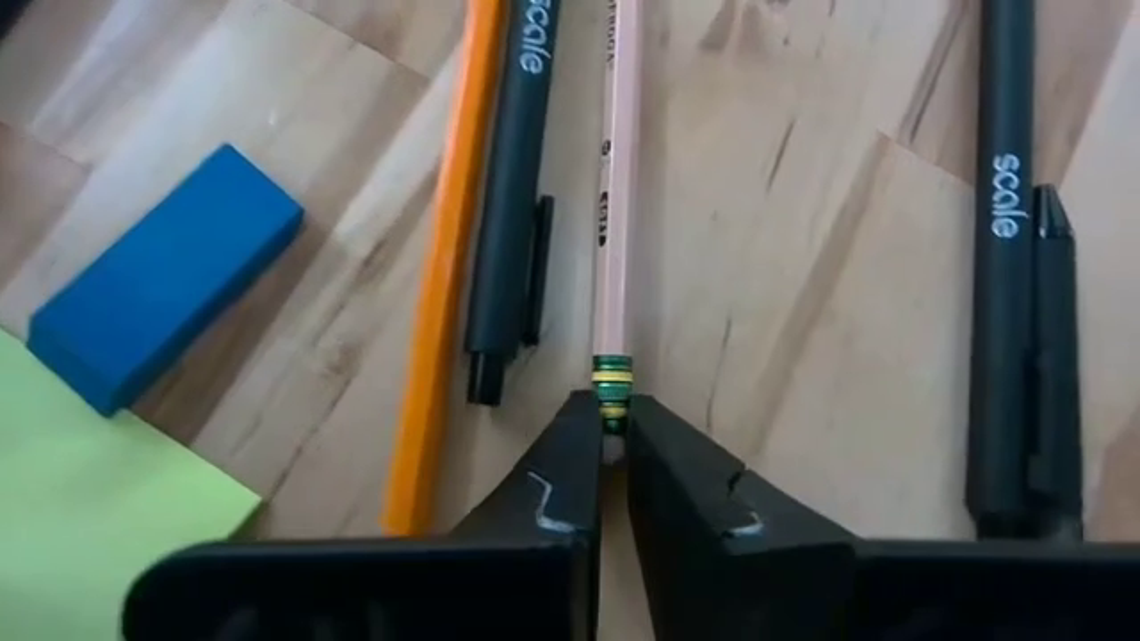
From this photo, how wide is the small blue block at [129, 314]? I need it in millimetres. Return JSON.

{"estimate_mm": 20}

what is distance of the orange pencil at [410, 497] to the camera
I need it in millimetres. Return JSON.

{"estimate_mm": 87}

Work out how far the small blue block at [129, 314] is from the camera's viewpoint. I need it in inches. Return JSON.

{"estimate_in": 3.4}

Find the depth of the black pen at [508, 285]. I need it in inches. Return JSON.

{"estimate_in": 3.5}

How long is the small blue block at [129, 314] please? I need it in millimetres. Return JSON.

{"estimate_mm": 43}

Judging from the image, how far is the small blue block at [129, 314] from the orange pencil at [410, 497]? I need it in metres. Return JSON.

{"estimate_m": 0.051}

